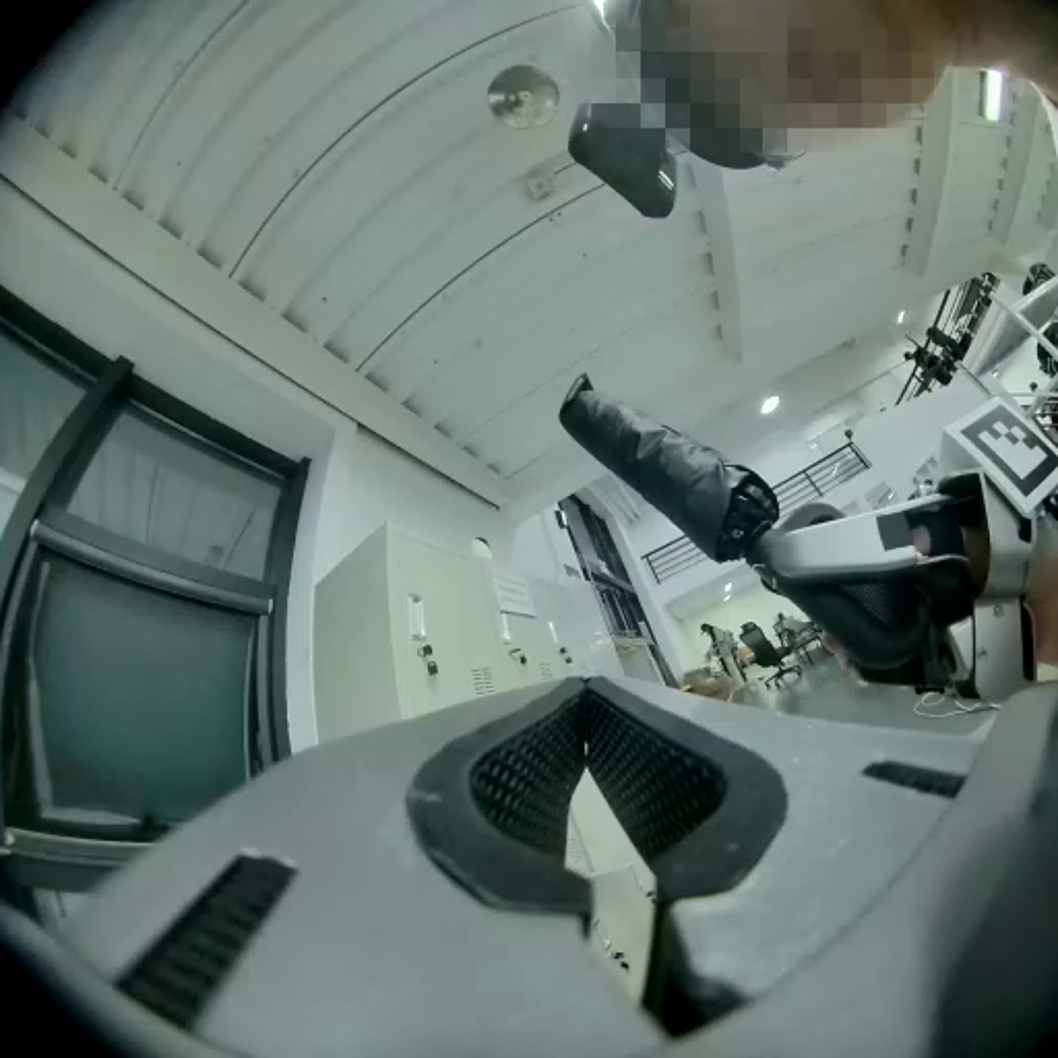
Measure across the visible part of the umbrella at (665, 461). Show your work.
Real size ≈ 5.6 cm
Edge pixels: (639, 492), (688, 436)
Size in pixels = √((688 − 639)² + (492 − 436)²) = 74 px
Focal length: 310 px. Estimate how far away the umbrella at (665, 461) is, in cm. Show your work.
Distance from the camera = focal length × real size / size in pixels = 310 × 5.6 / 74 = 23.5 cm
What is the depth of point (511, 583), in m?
1.02
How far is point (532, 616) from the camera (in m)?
1.04
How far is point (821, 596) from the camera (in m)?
0.14
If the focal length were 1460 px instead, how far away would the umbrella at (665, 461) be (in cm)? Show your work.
Distance from the camera = focal length × real size / size in pixels = 1460 × 5.6 / 74 = 110.5 cm
